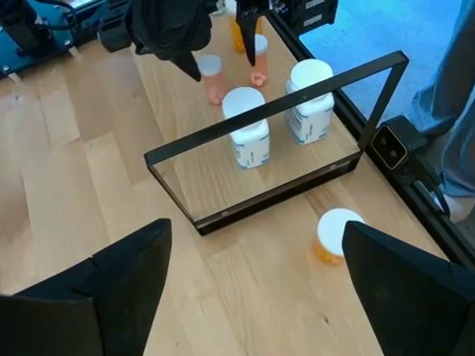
Compare the white cap at 331,227 and the pink bottle at 210,62: which one is closer to the gripper's fingertips?
white cap
Given the white bottle at 244,98, is the white cap at 331,227 left or right of it in the image?
right
If the white bottle at 244,98 were slid to the white cap at 331,227, which way would it move in the image, down or up?
down
Is 38 centimeters of forward travel too little to carry the fingertips to the point where they line up with the white bottle at 244,98? Yes or no?
no
